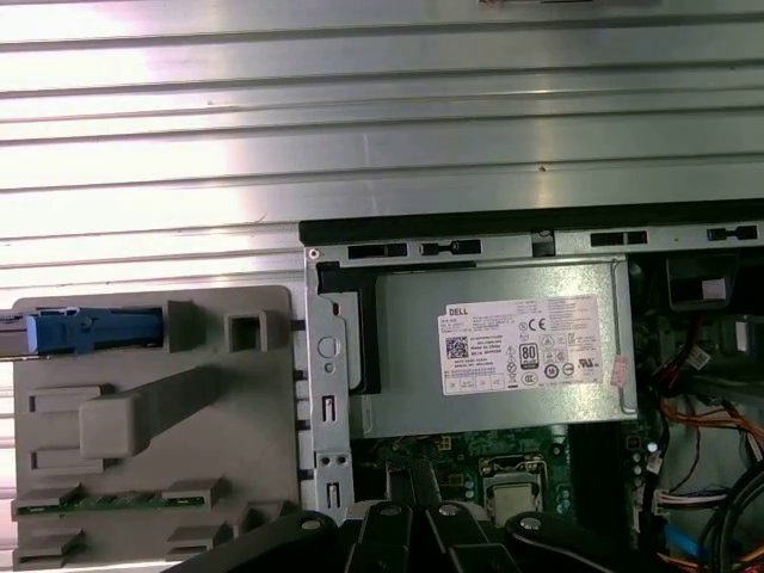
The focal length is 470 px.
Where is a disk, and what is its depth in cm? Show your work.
Position in the image: (97, 331)
Edge pixels: (92, 308), (95, 350)
Span in pixels = √((95 - 92)² + (350 - 308)²) = 42 px
Physical span ≈ 2.3 cm
Depth = focal length · physical span / span in pixels = 470 · 2.3 / 42 = 25.7 cm
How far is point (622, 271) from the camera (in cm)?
22.5
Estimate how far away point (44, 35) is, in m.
0.381
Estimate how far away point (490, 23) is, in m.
0.391
